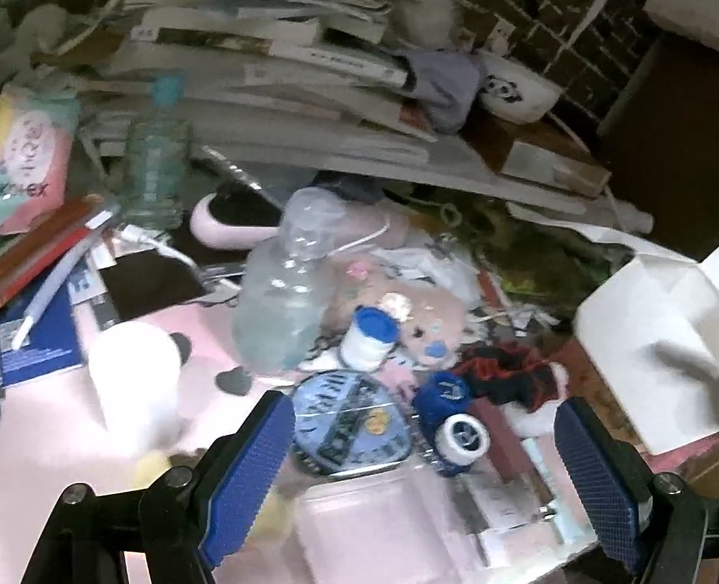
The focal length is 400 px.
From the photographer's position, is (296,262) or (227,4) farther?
(227,4)

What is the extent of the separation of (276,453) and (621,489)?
0.293 ft

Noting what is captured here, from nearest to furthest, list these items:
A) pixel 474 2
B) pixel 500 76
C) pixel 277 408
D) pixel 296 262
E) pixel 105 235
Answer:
pixel 277 408 → pixel 296 262 → pixel 105 235 → pixel 500 76 → pixel 474 2

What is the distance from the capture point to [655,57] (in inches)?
23.27

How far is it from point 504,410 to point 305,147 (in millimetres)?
245

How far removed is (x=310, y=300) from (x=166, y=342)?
72 mm

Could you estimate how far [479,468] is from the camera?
0.730 feet

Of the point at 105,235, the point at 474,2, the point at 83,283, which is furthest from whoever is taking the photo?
the point at 474,2

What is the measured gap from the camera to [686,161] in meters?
0.537

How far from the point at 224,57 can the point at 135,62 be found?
3.20 inches

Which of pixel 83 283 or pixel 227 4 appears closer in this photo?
pixel 83 283

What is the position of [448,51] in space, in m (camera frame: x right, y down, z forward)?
(0.086, -0.256, 0.359)

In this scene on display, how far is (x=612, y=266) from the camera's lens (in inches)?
18.54

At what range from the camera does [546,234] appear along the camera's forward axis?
1.557 feet

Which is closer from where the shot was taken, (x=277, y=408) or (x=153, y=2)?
(x=277, y=408)

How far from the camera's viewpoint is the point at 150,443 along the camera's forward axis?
16.4cm

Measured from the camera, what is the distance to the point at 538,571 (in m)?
0.177

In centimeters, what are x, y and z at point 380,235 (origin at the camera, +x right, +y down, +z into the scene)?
(1.8, -4.9, 34.5)

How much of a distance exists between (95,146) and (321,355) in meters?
0.237

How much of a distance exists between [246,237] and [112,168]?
0.449 ft

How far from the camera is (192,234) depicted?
10.99 inches

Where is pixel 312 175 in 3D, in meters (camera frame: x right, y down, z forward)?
(-0.037, -0.087, 0.291)

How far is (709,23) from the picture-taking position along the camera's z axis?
0.375 m
